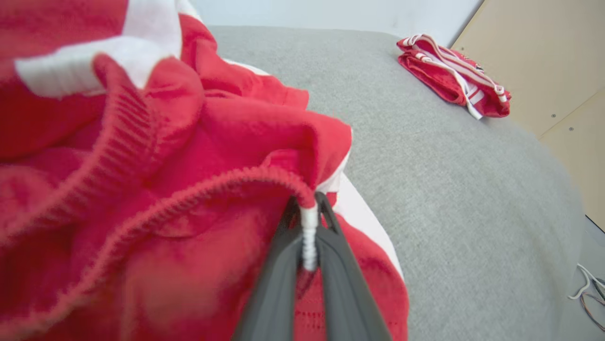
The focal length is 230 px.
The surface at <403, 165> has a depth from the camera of 7.2 inches.
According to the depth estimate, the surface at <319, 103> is 8.1 inches from the camera.
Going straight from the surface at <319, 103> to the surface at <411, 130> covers 3.7 inches.
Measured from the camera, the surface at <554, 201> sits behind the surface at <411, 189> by 2.3 inches.
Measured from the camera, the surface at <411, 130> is 8.7 inches away.
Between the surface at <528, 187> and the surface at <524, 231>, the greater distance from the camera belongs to the surface at <528, 187>.
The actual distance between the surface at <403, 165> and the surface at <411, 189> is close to 0.9 inches.
